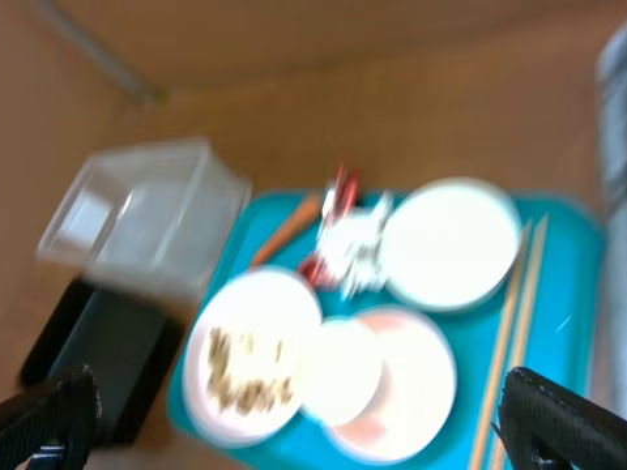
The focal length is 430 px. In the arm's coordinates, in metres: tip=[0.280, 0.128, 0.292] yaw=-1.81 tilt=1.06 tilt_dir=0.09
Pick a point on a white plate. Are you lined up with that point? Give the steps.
White plate: pixel (265, 302)
Where the gripper would land if lowered straight down: (497, 460)
Gap right in the picture: about -0.217 m
Gap up in the picture: about 0.169 m
Picture right, in the arm's axes = (cos(yaw), sin(yaw)) = (cos(-1.81), sin(-1.81)) = (-0.237, -0.972)
Picture up, in the arm's axes = (-sin(yaw), cos(yaw)) = (0.972, -0.237)
Move = gap right * picture right + gap up * picture up = -0.217 * (-0.237, -0.972) + 0.169 * (0.972, -0.237) = (0.216, 0.171) m
New position = tip + move = (0.280, 0.128) + (0.216, 0.171) = (0.496, 0.299) m
Length of the move = sqrt(0.216^2 + 0.171^2) = 0.275 m
Lined up (within 0.02 m)? 0.275 >= 0.02, so no
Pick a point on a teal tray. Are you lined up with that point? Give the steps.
Teal tray: pixel (297, 448)
Where the gripper would land if lowered straight down: (497, 460)
Gap right in the picture: about -0.177 m
Gap up in the picture: about 0.014 m
Picture right, in the arm's axes = (cos(yaw), sin(yaw)) = (cos(-1.81), sin(-1.81)) = (-0.237, -0.972)
Picture up, in the arm's axes = (-sin(yaw), cos(yaw)) = (0.972, -0.237)
Move = gap right * picture right + gap up * picture up = -0.177 * (-0.237, -0.972) + 0.014 * (0.972, -0.237) = (0.056, 0.169) m
New position = tip + move = (0.280, 0.128) + (0.056, 0.169) = (0.336, 0.297) m
Length of the move = sqrt(0.056^2 + 0.169^2) = 0.178 m
Lined up (within 0.02 m)? 0.178 >= 0.02, so no
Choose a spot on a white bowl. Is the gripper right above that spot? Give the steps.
White bowl: pixel (451, 230)
Where the gripper would land if lowered straight down: (497, 460)
Gap right in the picture: about 0.004 m
Gap up in the picture: about 0.184 m
Picture right, in the arm's axes = (cos(yaw), sin(yaw)) = (cos(-1.81), sin(-1.81)) = (-0.237, -0.972)
Picture up, in the arm's axes = (-sin(yaw), cos(yaw)) = (0.972, -0.237)
Move = gap right * picture right + gap up * picture up = 0.004 * (-0.237, -0.972) + 0.184 * (0.972, -0.237) = (0.178, -0.047) m
New position = tip + move = (0.280, 0.128) + (0.178, -0.047) = (0.458, 0.081) m
Length of the move = sqrt(0.178^2 + (-0.047)^2) = 0.184 m
Lined up (within 0.02 m)? 0.184 >= 0.02, so no
